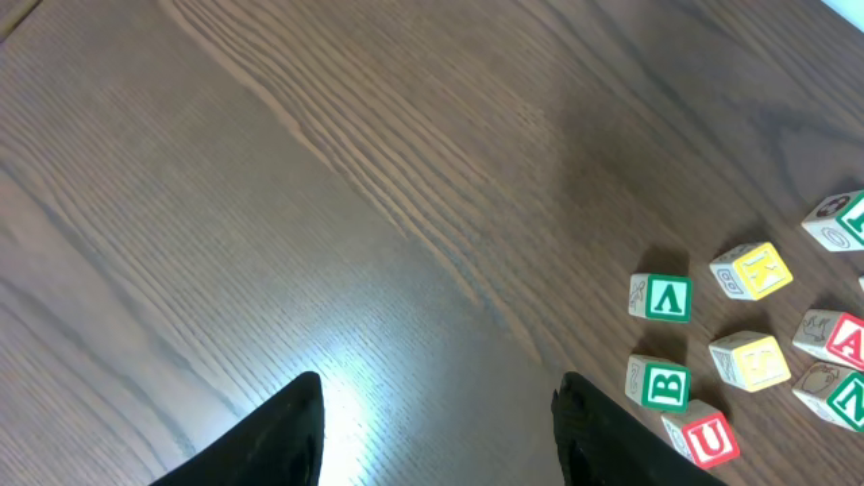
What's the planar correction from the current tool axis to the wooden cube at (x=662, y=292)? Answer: Right: 15.4 cm and down: 8.8 cm.
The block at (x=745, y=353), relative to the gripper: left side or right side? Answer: Right.
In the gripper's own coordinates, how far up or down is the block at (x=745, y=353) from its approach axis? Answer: Down: 12.1 cm.
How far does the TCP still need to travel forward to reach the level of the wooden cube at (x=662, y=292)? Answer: 18.1 cm.
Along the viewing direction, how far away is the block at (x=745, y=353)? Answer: 29.0 cm.
